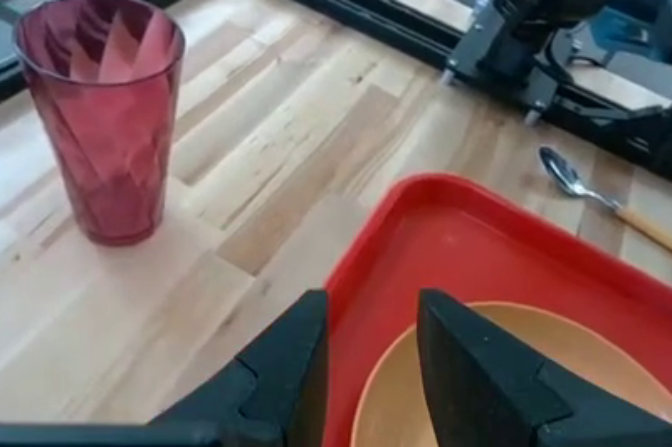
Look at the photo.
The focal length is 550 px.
Operator: How deep is the cup near (99, 42) relative to the fingertips, in the gripper's pointing direction? Answer in cm.
Robot: approx. 26.2 cm
Operator: How much should the hand move up or down, in its own frame, to line up with the cup near (99, 42)? Answer in cm.
Robot: 4.5 cm up
Operator: To grab the cup near (99, 42), do I steer left or right?
Robot: left
